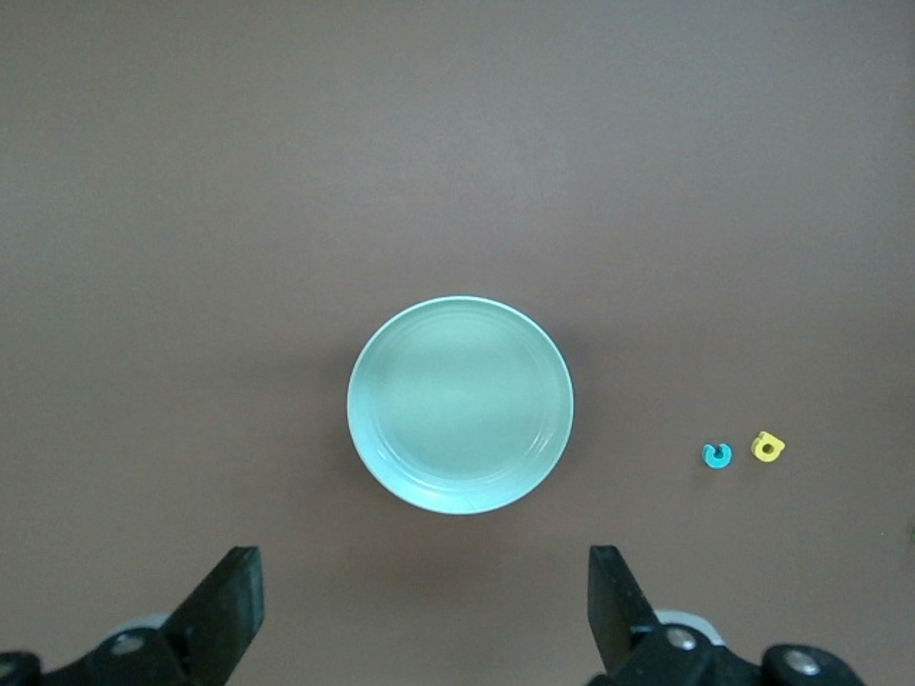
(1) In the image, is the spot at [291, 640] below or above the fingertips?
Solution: Below.
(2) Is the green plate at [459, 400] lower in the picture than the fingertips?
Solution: No.
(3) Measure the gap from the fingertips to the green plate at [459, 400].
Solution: 34.3 centimeters.
